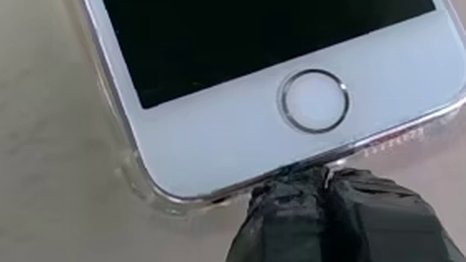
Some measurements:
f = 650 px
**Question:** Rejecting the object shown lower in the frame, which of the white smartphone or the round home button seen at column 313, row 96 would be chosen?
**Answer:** the white smartphone

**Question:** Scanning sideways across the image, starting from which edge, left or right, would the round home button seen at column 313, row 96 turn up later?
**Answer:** left

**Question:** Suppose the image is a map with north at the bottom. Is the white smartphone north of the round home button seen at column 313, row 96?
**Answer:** no

